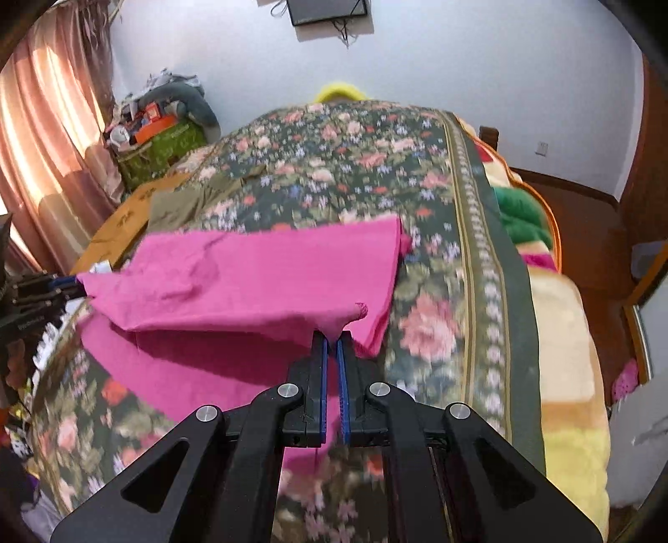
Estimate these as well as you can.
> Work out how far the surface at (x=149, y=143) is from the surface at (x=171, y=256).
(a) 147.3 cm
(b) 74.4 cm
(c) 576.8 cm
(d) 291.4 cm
(a)
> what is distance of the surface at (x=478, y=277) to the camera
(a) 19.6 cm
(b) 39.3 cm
(a)
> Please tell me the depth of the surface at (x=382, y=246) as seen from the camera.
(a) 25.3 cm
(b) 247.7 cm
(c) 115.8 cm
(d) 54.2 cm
(a)
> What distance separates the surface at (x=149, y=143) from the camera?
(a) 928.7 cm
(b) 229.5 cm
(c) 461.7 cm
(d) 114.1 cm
(d)
